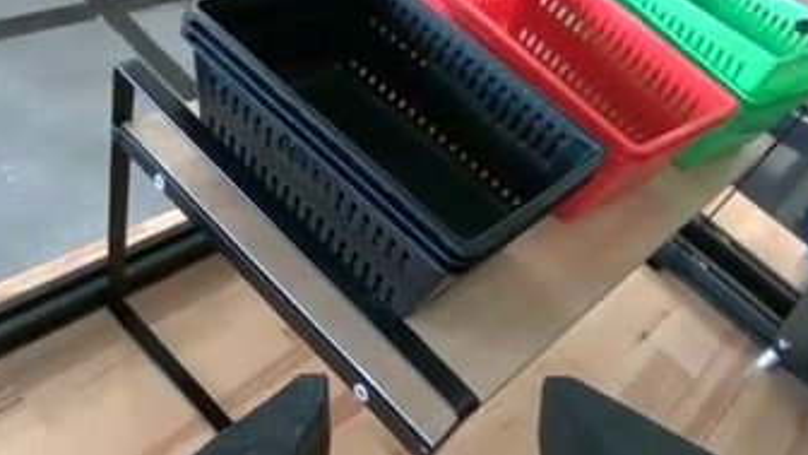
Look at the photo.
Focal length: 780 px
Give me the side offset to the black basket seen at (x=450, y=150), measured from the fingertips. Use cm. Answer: Close to 2.4 cm right.
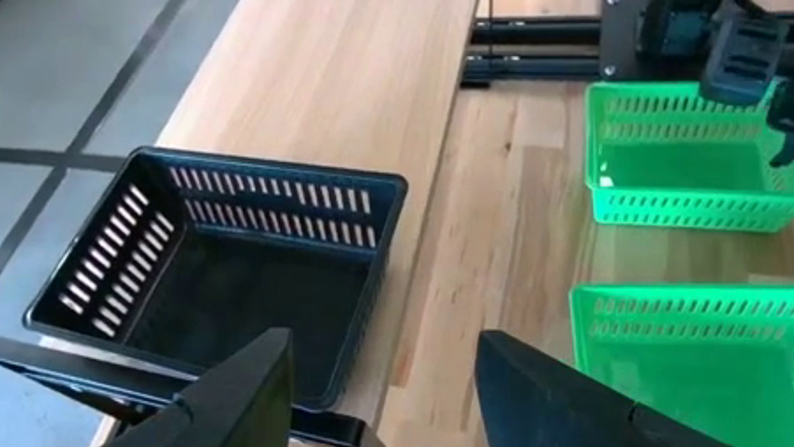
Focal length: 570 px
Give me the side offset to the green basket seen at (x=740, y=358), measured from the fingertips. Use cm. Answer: Close to 24.9 cm right.
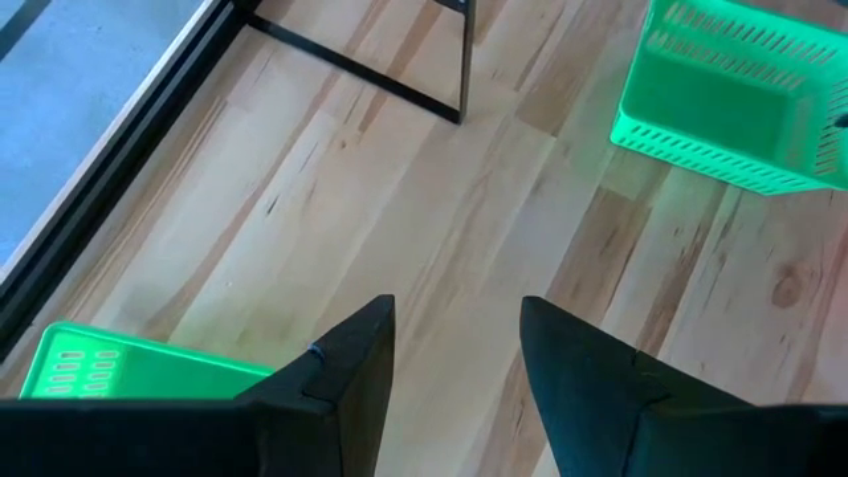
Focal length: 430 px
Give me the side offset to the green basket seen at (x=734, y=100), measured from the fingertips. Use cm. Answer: Close to 23.4 cm right.
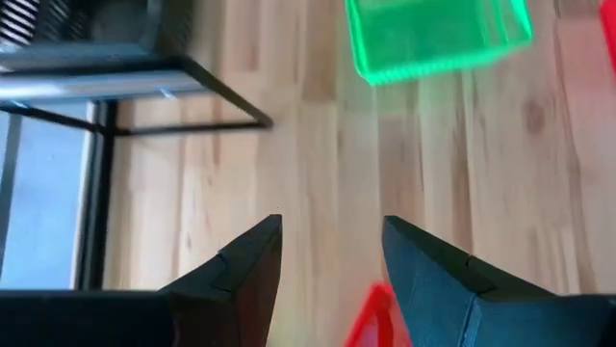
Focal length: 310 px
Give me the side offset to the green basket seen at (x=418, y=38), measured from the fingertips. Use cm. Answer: Close to 10.6 cm right.
